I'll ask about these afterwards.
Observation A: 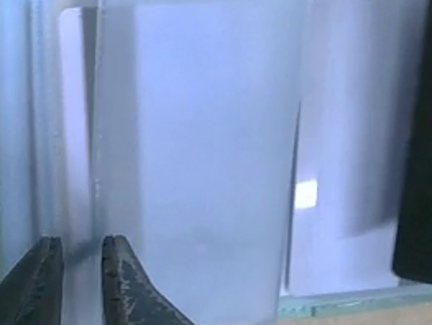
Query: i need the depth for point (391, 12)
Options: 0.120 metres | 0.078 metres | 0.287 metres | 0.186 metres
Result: 0.186 metres
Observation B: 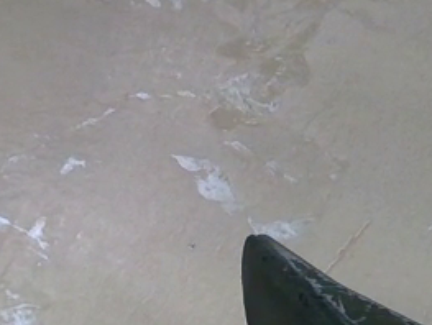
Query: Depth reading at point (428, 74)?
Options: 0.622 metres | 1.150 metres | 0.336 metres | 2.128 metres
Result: 0.336 metres
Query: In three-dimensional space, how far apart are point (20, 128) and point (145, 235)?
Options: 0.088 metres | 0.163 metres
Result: 0.088 metres
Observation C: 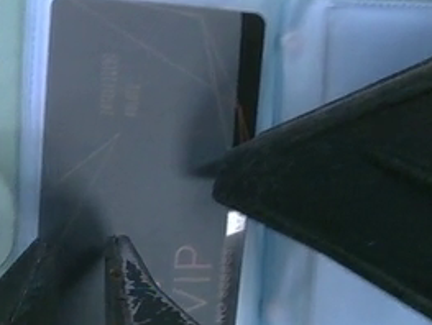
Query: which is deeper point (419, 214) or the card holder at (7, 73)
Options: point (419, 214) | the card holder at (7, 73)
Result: the card holder at (7, 73)
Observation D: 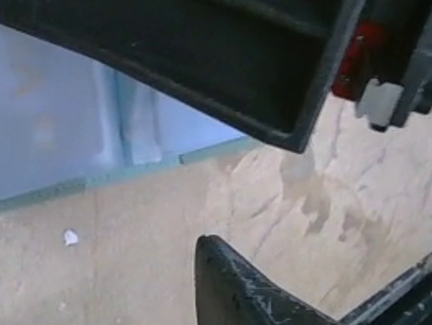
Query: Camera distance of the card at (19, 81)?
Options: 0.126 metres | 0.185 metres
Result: 0.185 metres
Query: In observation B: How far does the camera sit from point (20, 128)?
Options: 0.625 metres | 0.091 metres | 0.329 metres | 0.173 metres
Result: 0.329 metres
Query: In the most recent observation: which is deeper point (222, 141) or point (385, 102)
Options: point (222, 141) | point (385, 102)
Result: point (222, 141)
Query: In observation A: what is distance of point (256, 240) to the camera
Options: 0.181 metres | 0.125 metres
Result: 0.181 metres
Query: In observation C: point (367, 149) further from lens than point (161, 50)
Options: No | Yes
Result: No
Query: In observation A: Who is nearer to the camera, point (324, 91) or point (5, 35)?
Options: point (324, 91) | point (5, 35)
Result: point (5, 35)
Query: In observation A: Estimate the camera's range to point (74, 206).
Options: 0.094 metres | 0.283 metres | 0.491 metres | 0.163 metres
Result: 0.163 metres
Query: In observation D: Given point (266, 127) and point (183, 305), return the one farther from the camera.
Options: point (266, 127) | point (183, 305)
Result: point (183, 305)
